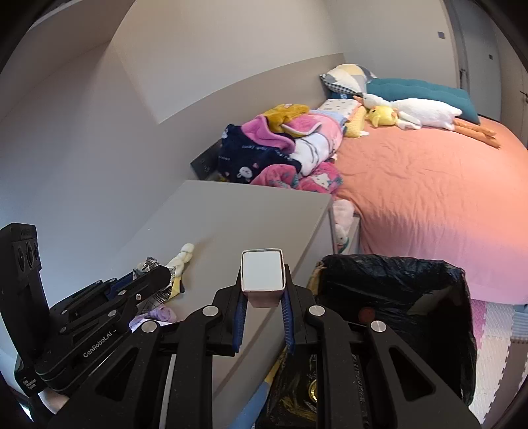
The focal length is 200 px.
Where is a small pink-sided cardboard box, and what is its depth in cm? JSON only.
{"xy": [262, 273], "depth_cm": 9.3}
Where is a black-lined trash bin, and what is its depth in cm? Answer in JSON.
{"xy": [392, 297], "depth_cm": 36.8}
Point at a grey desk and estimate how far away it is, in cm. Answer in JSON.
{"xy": [231, 224], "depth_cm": 40.3}
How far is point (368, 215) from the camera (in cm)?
68.2
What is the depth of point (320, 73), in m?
1.30
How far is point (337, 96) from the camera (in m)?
1.39
